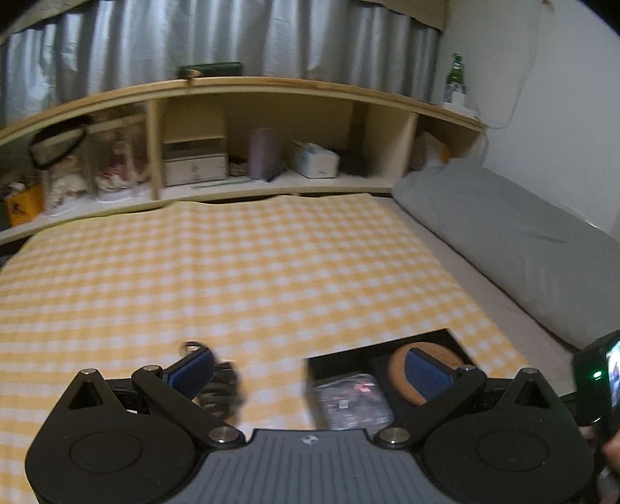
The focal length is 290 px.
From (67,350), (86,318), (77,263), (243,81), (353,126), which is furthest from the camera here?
(353,126)

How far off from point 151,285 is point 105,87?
2.279ft

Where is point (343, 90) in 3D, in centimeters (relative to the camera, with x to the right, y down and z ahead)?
(8.5, -46.3, 58.3)

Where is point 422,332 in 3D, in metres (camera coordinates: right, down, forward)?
(0.176, 0.077, 0.421)

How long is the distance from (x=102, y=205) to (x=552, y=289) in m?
1.026

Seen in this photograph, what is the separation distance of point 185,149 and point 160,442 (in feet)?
2.600

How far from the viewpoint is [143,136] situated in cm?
55.3

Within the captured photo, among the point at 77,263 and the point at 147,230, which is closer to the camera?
the point at 77,263

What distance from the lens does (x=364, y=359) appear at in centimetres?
31.9

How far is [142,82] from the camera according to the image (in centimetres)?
60.8

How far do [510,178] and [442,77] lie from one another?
528 millimetres

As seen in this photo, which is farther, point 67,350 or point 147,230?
point 147,230

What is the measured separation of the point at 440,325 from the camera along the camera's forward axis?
0.434 m

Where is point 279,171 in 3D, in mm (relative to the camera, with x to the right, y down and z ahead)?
(-83, -322, 793)

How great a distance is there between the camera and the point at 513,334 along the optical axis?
1.419ft

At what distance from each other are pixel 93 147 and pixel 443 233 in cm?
92.0

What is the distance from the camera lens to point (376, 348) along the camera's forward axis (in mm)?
317

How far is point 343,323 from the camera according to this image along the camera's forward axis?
1.383 feet

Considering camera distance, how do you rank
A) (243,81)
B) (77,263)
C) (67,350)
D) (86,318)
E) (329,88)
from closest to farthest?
1. (67,350)
2. (86,318)
3. (77,263)
4. (243,81)
5. (329,88)

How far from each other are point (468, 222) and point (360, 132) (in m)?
0.545

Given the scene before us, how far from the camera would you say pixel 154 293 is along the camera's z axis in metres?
0.415

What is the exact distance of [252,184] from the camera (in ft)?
2.318

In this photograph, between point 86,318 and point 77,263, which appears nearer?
point 86,318
